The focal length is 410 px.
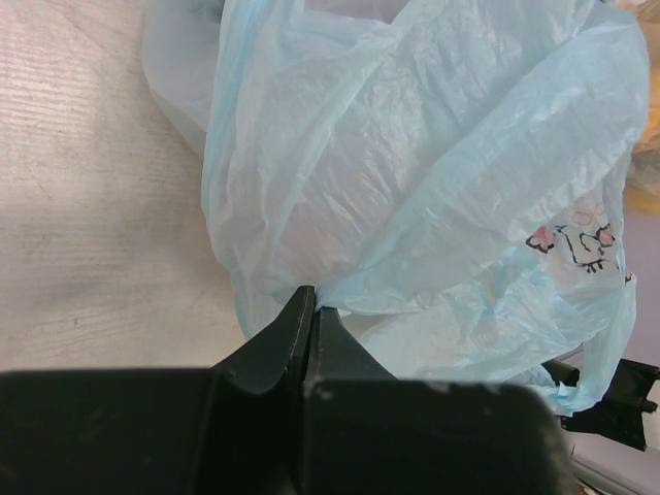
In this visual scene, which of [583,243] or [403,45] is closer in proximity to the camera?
[403,45]

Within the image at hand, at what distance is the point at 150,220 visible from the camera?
0.22m

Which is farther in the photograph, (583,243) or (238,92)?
(583,243)

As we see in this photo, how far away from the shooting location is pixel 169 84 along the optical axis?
195 mm

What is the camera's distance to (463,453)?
29 mm

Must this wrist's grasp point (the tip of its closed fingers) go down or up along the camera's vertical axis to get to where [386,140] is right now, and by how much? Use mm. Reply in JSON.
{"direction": "up", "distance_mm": 66}

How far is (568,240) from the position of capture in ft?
0.97

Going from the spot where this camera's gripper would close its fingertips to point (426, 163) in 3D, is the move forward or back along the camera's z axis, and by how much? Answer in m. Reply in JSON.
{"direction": "forward", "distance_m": 0.034}

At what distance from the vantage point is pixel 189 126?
0.662 ft

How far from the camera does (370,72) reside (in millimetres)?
179

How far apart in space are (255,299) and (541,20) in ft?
0.64

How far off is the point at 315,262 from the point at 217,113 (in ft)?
0.27

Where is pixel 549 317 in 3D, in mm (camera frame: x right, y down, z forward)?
(161, 47, 293)

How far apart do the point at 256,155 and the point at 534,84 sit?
142 millimetres

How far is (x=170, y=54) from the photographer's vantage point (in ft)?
0.65

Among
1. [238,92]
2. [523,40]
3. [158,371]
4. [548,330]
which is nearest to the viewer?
[158,371]

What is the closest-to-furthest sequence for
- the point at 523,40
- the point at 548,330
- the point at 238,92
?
the point at 238,92
the point at 523,40
the point at 548,330

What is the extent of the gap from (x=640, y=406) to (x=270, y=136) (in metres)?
0.45

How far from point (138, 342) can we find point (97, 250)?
0.186 ft

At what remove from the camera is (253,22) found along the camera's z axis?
0.18m

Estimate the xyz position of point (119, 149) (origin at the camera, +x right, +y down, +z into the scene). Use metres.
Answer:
(-0.104, -0.051, 0.201)

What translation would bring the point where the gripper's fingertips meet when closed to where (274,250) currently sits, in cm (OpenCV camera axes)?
(-1.6, -1.8, 1.2)

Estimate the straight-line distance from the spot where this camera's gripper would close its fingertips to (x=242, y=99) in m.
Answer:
0.09

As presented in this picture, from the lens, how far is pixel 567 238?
0.29 m

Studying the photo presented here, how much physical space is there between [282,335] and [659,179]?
632 millimetres

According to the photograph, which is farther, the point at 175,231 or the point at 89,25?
the point at 175,231

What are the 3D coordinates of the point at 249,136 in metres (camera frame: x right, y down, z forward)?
(-0.033, -0.048, 0.169)
